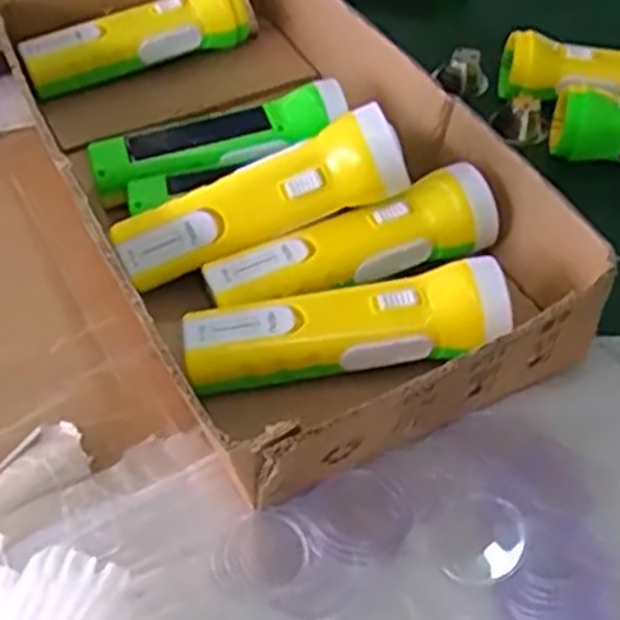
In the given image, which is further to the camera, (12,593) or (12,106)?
(12,106)

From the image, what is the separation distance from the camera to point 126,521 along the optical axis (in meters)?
0.404

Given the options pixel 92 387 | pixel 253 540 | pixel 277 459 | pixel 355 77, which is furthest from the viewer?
pixel 355 77

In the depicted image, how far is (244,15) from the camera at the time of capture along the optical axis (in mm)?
616

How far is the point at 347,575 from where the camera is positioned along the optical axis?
38.1cm

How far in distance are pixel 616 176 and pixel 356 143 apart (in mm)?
245

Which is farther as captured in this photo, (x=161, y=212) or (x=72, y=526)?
(x=161, y=212)

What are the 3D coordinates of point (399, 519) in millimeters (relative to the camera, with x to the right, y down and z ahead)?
(42, 98, 396)

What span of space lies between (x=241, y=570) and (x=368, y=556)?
5.8 centimetres

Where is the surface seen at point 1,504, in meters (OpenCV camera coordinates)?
(-0.147, 0.093, 0.407)

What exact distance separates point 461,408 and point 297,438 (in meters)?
0.108

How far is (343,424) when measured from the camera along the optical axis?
0.367 metres

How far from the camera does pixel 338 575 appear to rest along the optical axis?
381mm

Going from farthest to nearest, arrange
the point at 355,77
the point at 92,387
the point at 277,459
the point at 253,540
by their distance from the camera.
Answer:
the point at 355,77
the point at 92,387
the point at 253,540
the point at 277,459

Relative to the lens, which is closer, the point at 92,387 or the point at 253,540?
the point at 253,540

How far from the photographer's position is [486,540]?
0.391 meters

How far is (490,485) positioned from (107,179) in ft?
0.951

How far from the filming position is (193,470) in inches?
16.51

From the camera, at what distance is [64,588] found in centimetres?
37.0

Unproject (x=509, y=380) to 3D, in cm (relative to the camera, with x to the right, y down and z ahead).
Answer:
(10.1, 3.6, 42.9)

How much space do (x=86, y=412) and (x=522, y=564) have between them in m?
0.229

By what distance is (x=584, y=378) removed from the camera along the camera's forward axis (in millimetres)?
448

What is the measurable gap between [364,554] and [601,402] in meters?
0.151
